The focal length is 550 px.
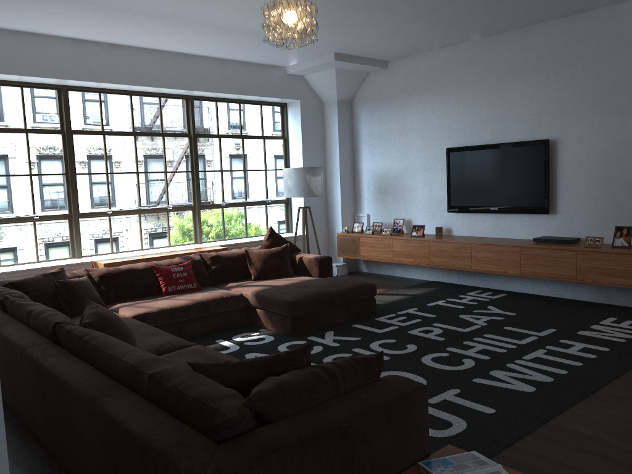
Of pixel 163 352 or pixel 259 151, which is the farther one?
pixel 259 151

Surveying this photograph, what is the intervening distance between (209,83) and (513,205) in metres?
3.98

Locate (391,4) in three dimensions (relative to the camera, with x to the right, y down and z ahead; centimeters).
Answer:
(70, -216, 507)

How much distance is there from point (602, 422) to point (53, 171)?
5.67 metres

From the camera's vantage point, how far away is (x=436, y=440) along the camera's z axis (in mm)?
2873

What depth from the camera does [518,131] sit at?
623 centimetres

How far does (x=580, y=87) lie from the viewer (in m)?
5.68

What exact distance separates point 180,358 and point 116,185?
3.79m

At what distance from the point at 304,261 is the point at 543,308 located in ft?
8.38

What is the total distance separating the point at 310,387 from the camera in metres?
2.06

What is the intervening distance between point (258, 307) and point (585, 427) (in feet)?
10.0

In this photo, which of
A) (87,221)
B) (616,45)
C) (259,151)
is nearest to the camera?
(616,45)

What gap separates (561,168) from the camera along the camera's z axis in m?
5.90

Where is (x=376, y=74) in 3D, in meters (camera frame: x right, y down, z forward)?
(0.86, -2.28, 7.72)

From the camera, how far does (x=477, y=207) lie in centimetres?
663

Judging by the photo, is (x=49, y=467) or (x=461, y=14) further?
(x=461, y=14)

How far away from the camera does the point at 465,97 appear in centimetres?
670

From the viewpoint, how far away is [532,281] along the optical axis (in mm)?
6276

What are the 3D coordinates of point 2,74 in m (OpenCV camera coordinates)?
(-3.08, -1.59, 5.39)

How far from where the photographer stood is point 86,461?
2333mm

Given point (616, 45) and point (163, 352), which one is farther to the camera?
point (616, 45)

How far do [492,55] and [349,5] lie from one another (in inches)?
86.1

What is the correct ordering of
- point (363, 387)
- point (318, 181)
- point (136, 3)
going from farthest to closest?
point (318, 181) > point (136, 3) > point (363, 387)
